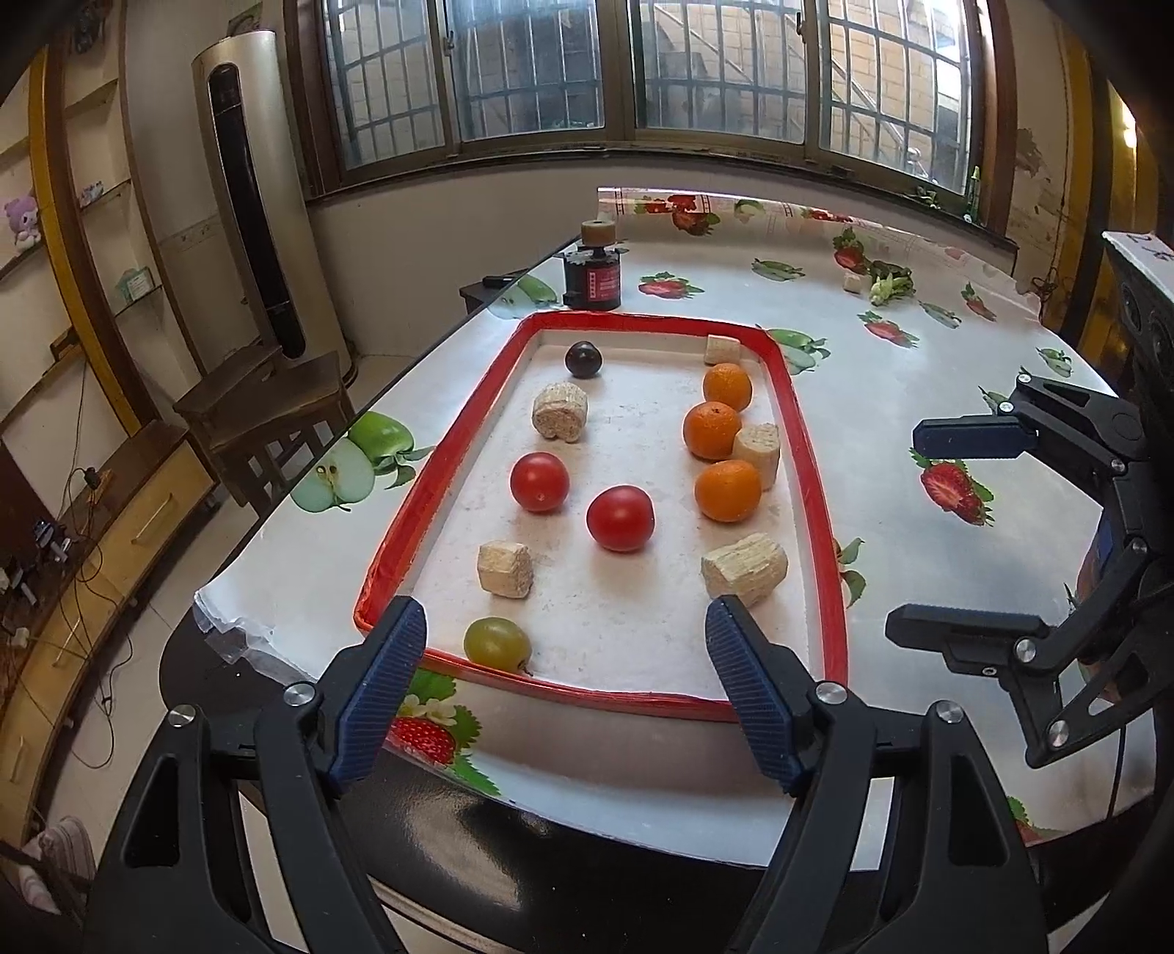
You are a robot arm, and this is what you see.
(1) Measure the width of the red tomato at pixel (621, 518) from the image. A rough figure will do.
Solution: 3 cm
(2) Along the viewing direction, how far away is the red tomato at pixel (621, 518)? A rough figure will do.
Solution: 21 cm
(3) From the red tomato at pixel (621, 518), how far is the red-rimmed tray at pixel (401, 555)? A rough figure will do.
Solution: 11 cm
